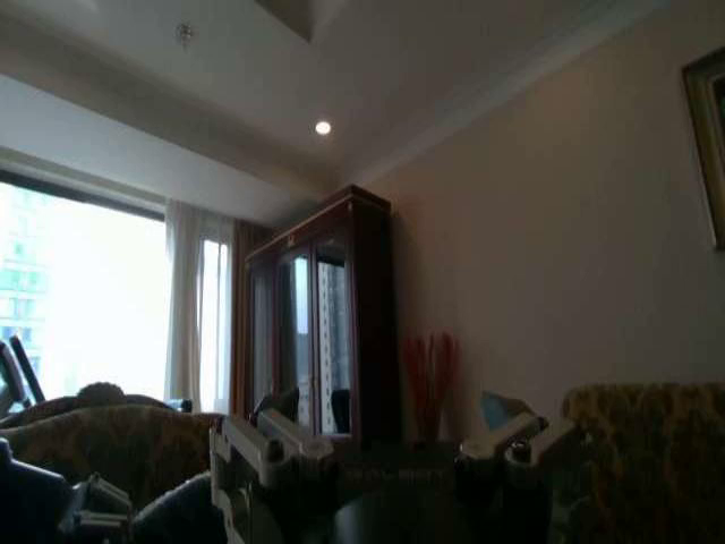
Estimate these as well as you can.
Distance, the spot at x=76, y=41 to the spot at x=184, y=385? (in metres)
2.11

I need to know: is the spot at x=532, y=85 over 1m from the camera?
Yes.

quick q: the spot at x=499, y=364 under 0.93m from the cam?
No.

Work out how far the spot at x=256, y=161 is from the camera's viewpoint. (in metres)
3.01

How far away does the spot at x=184, y=385 sit from the point where this was shot? (in metres)
3.31

What's the length of the vector from the spot at x=570, y=321 to the spot at x=356, y=60? (in metres)
1.73

How far is it from the spot at x=499, y=364 over to the spot at x=532, y=85? (in metres)
1.29

